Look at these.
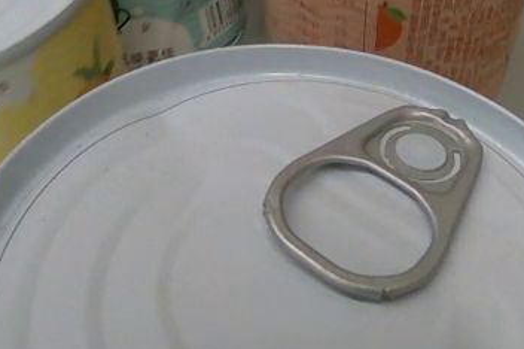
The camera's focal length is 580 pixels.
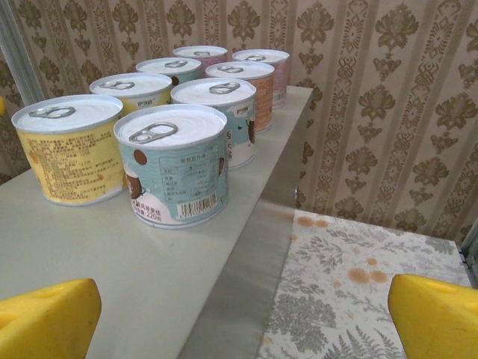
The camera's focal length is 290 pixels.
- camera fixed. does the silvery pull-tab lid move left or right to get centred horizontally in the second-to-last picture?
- Left
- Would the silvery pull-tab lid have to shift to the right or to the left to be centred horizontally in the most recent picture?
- Right
